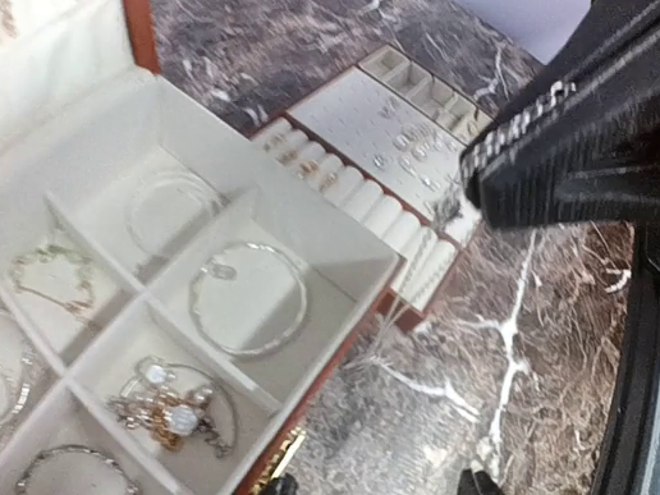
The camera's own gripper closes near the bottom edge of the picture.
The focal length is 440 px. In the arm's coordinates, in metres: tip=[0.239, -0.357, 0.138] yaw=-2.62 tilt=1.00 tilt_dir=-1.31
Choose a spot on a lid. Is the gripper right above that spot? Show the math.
Lid: at (49, 26)
Going straight down, the gripper lands at: (283, 491)
Gap right in the image ~ -0.154 m
Gap up in the image ~ 0.172 m
Image right, in the arm's axes = (cos(yaw), sin(yaw)) = (cos(-2.62), sin(-2.62)) = (-0.867, -0.498)
Image up, in the arm's axes = (-sin(yaw), cos(yaw)) = (0.498, -0.867)
Move = gap right * image right + gap up * image up = -0.154 * (-0.867, -0.498) + 0.172 * (0.498, -0.867) = (0.219, -0.072) m
New position = tip + move = (0.239, -0.357) + (0.219, -0.072) = (0.458, -0.429) m
Length of the move = sqrt(0.219**2 + (-0.072)**2) = 0.231 m
Lined up (within 0.02 m)? 0.231 >= 0.02, so no
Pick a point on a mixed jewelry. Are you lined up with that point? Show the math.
Mixed jewelry: at (147, 403)
Going straight down, the gripper lands at: (283, 491)
Gap right in the image ~ -0.071 m
Gap up in the image ~ 0.036 m
Image right, in the arm's axes = (cos(yaw), sin(yaw)) = (cos(-2.62), sin(-2.62)) = (-0.867, -0.498)
Image up, in the arm's axes = (-sin(yaw), cos(yaw)) = (0.498, -0.867)
Move = gap right * image right + gap up * image up = -0.071 * (-0.867, -0.498) + 0.036 * (0.498, -0.867) = (0.079, 0.004) m
New position = tip + move = (0.239, -0.357) + (0.079, 0.004) = (0.318, -0.353) m
Length of the move = sqrt(0.079**2 + 0.004**2) = 0.079 m
Lined up (within 0.02 m)? 0.079 >= 0.02, so no
